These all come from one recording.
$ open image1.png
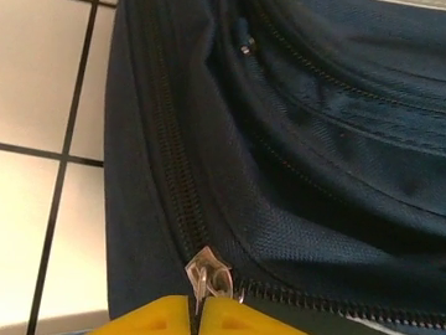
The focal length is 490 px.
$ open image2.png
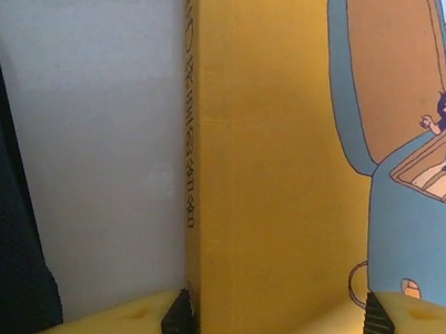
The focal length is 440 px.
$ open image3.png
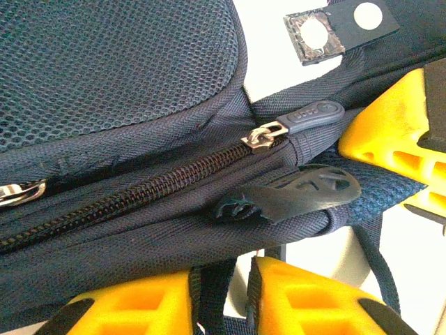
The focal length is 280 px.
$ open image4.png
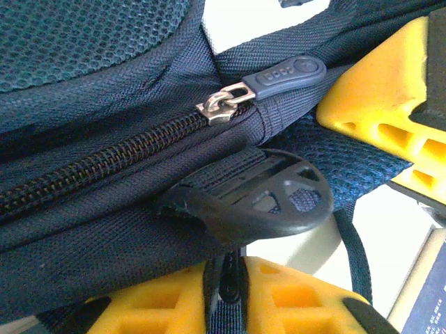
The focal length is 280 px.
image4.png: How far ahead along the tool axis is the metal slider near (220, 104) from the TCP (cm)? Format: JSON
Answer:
{"result_cm": 1.6}
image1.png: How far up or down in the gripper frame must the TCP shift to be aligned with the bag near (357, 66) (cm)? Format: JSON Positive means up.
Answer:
{"up_cm": 1.8}
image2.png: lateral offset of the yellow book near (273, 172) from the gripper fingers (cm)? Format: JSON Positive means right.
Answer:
{"right_cm": -0.1}
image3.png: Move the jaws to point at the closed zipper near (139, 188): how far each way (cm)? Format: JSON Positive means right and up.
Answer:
{"right_cm": -2.7, "up_cm": 2.9}
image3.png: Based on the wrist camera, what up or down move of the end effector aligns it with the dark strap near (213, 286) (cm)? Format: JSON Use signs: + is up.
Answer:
{"up_cm": -1.3}
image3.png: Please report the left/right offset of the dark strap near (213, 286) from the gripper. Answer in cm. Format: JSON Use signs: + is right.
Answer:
{"right_cm": -0.5}
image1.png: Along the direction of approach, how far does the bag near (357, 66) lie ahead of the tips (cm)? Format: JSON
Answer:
{"result_cm": 10.4}
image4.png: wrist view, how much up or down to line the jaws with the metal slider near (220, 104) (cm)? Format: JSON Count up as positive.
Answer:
{"up_cm": 5.2}
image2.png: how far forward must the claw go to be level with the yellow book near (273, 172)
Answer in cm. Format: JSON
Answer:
{"result_cm": 1.4}
